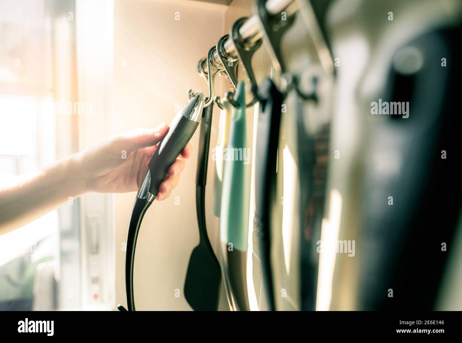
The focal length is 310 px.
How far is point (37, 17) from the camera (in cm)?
52.2
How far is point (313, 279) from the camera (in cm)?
32.3
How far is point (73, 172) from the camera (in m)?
0.455
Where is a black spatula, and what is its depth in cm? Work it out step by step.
Pixel: (203, 251)
Endpoints: (202, 310), (205, 107)
Span in the image = √((205 − 202)² + (310 − 107)²) = 203 px
Physical span ≈ 30.1 cm
Distance = focal length × physical span / span in the image = 310 × 30.1 / 203 = 46.0 cm
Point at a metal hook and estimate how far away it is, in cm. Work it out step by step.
Pixel: (245, 58)
Endpoints: (238, 18), (253, 104)
Span in the image = √((253 − 238)² + (104 − 18)²) = 87 px
Physical span ≈ 9.5 cm
Distance = focal length × physical span / span in the image = 310 × 9.5 / 87 = 33.9 cm
